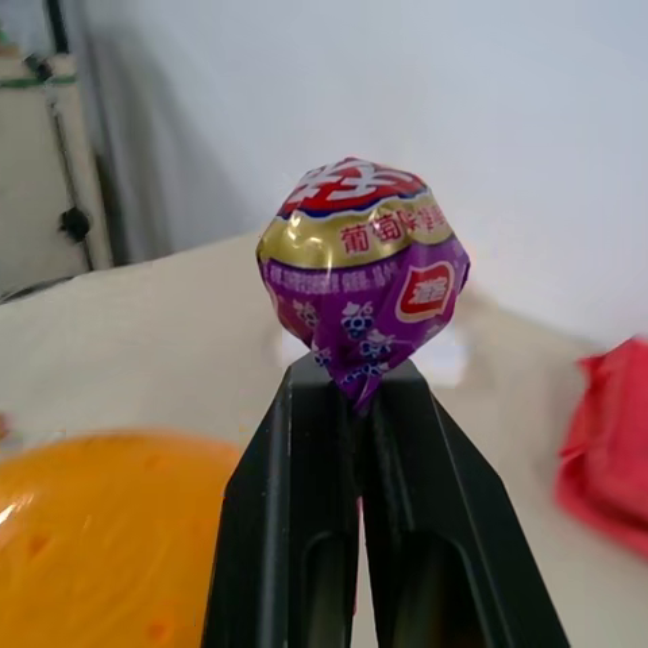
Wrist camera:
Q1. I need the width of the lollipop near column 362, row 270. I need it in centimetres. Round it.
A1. 3

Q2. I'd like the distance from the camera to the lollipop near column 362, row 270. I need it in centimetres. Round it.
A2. 7

